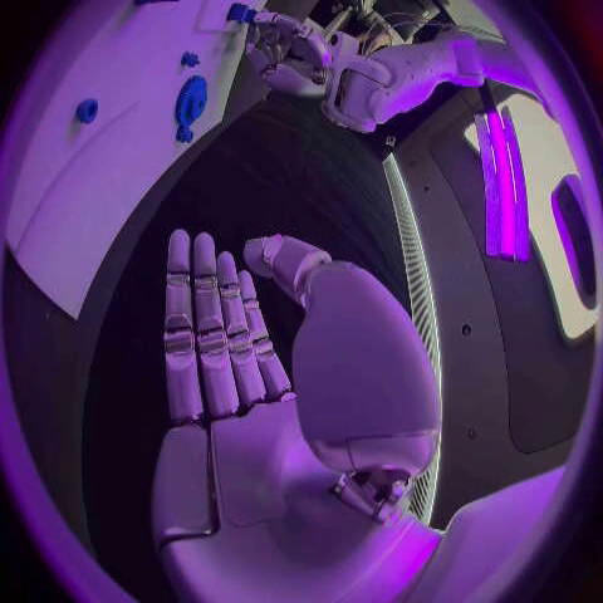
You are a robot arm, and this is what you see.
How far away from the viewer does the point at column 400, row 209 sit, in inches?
Close to 78.7 inches.
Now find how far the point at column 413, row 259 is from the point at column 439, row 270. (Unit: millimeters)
Straight line: 364 millimeters.
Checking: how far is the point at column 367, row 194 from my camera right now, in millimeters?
About 1624 millimeters from the camera.
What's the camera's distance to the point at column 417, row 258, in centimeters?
164.7 centimeters.
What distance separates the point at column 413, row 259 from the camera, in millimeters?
It's 1694 millimeters away.
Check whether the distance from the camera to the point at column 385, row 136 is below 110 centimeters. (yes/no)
No
